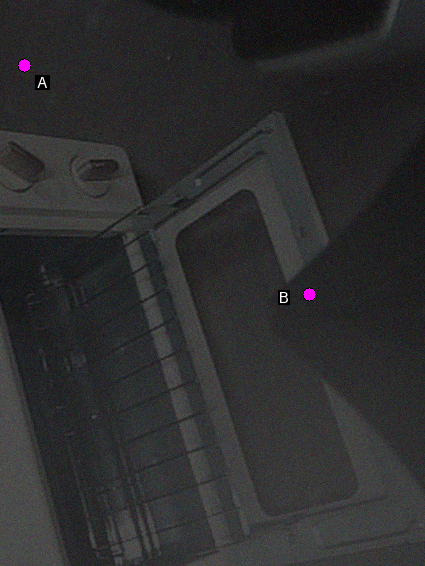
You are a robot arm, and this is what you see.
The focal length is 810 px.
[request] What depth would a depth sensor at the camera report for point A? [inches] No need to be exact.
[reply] 32 in
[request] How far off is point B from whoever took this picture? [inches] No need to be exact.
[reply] 5 in
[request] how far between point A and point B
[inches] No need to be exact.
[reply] 30 in
